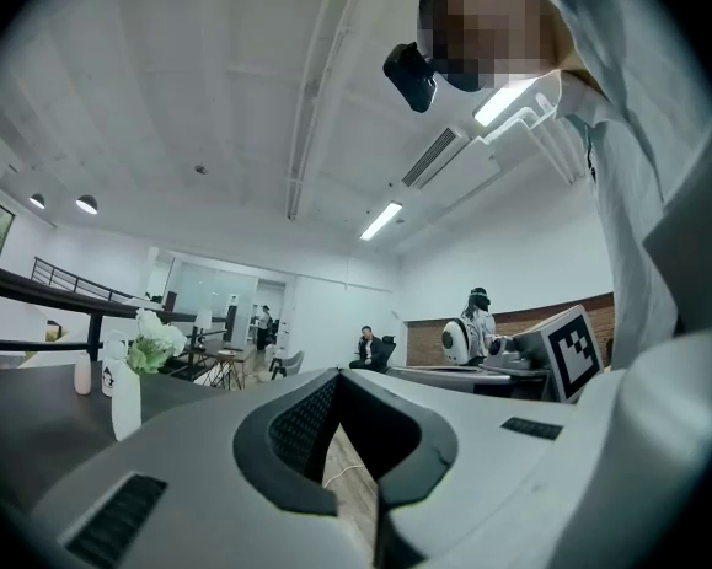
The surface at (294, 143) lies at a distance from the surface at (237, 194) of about 1.97 metres.
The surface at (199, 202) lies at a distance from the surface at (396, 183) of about 4.06 metres.
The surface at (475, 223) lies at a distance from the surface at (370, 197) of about 1.89 metres.
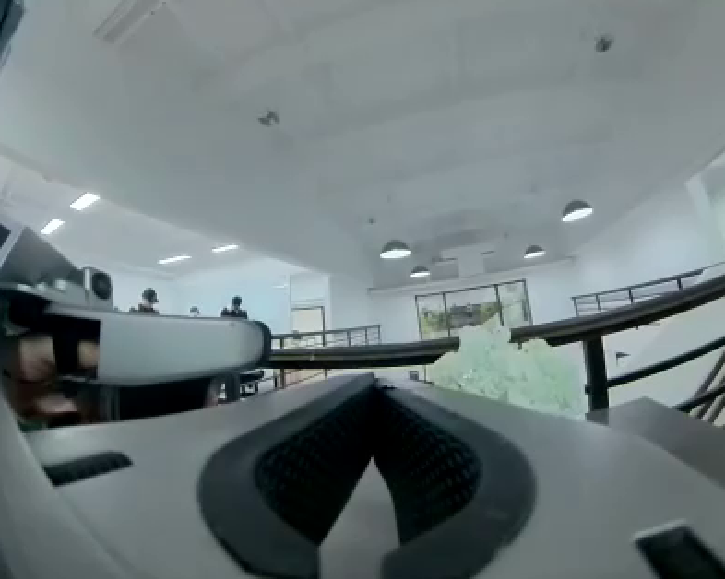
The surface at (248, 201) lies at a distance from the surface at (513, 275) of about 6.14 metres.
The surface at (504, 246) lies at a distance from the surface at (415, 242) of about 2.27 metres.
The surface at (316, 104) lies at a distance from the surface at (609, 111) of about 4.20 metres.
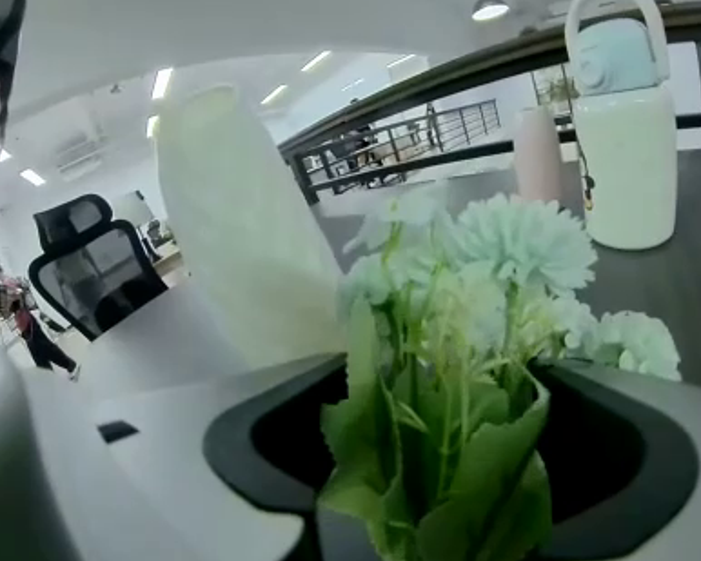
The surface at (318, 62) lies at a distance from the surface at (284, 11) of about 3.01 metres.
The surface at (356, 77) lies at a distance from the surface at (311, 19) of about 3.06 metres.
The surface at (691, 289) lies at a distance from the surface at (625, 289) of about 0.05 metres.
